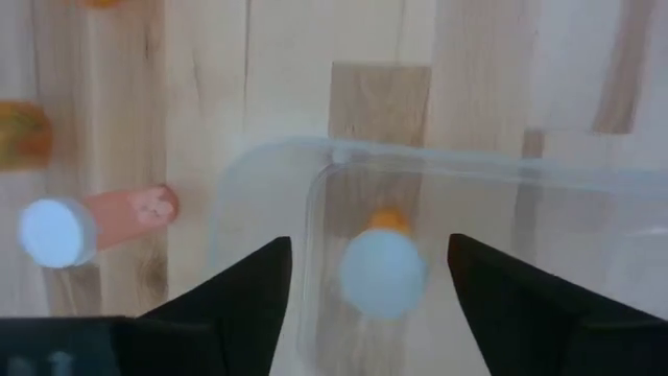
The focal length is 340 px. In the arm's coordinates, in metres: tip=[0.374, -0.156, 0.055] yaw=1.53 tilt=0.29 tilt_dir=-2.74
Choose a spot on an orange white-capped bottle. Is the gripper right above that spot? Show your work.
Orange white-capped bottle: at (381, 265)
Where the gripper would land: (368, 250)
Offset right in the image ≈ 0.004 m
Offset up in the image ≈ -0.001 m
Image right, in the arm's axes = (cos(yaw), sin(yaw)) = (cos(1.53), sin(1.53)) = (0.041, 0.999)
Image up, in the arm's axes = (-sin(yaw), cos(yaw)) = (-0.999, 0.041)
Move = offset right × image right + offset up × image up = 0.004 × (0.041, 0.999) + (-0.001) × (-0.999, 0.041) = (0.001, 0.004) m
Goal = tip + move = (0.374, -0.156) + (0.001, 0.004) = (0.375, -0.152) m
Distance to move = √(0.001² + 0.004²) = 0.004 m
Lined up (within 0.02 m)? 0.004 < 0.02, so yes
